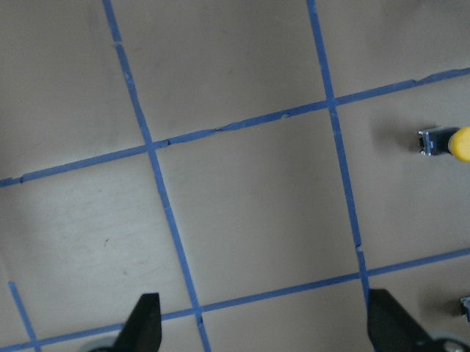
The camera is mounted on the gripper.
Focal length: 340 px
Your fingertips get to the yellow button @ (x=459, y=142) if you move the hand 22.2 cm right, 7.1 cm up and 20.8 cm forward.
